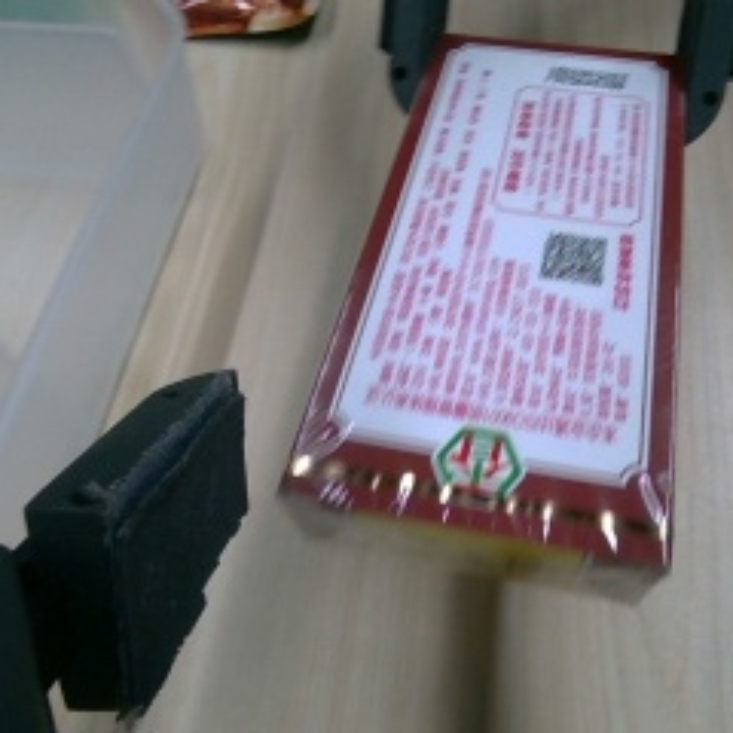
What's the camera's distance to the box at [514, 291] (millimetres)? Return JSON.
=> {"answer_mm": 125}
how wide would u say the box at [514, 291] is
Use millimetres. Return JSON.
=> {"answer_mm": 60}
